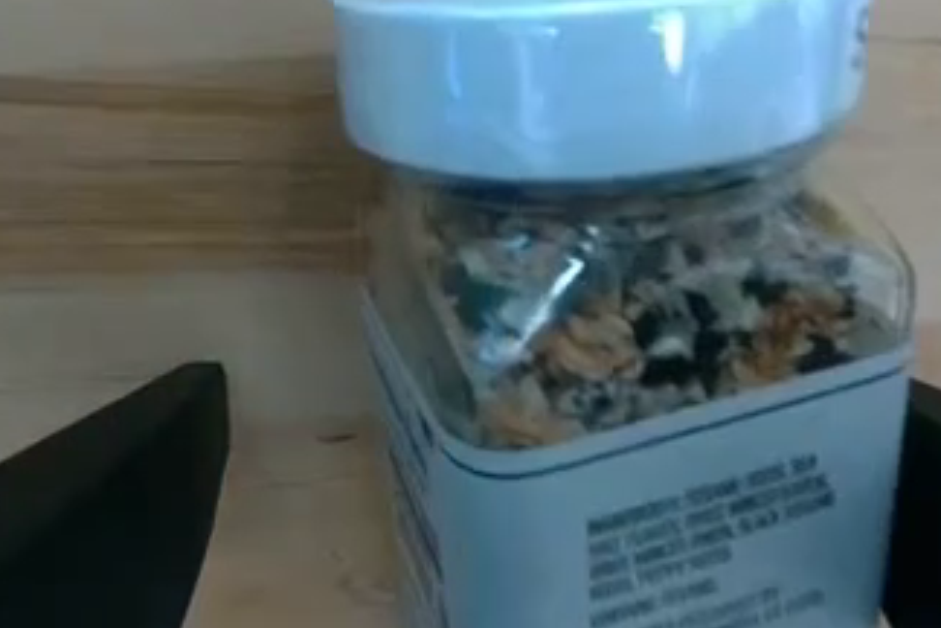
With a dark bar growing down from the image's top, would the white screw cap at (602, 36) stay uncovered longer than the small seasoning jar at (631, 327)?
A. no
B. yes
A.
If the small seasoning jar at (631, 327) were slid straight up to the top edge of the photo, would it still be in the right half?
A. no
B. yes
B.
Which side of the small seasoning jar at (631, 327) would you tap to send it away from the middle of the picture, left or right?
A. left
B. right
A.
